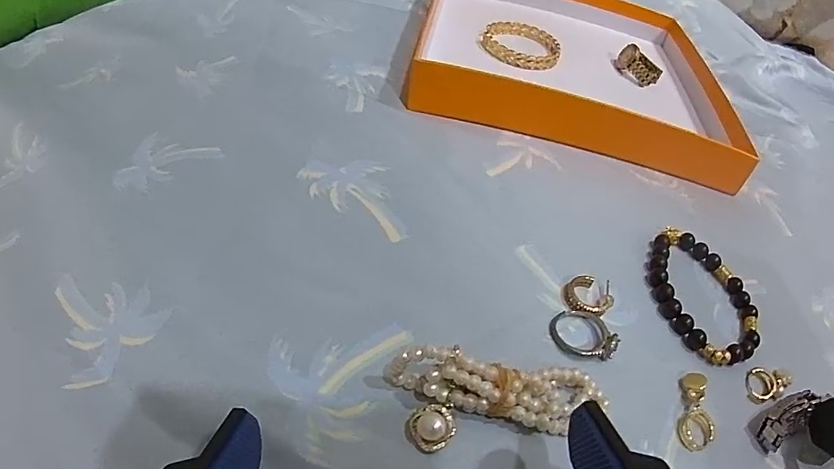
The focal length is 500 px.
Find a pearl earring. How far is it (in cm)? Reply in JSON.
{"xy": [432, 429], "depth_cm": 13.5}
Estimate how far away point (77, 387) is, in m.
0.125
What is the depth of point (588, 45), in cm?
34.4
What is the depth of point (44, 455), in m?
0.109
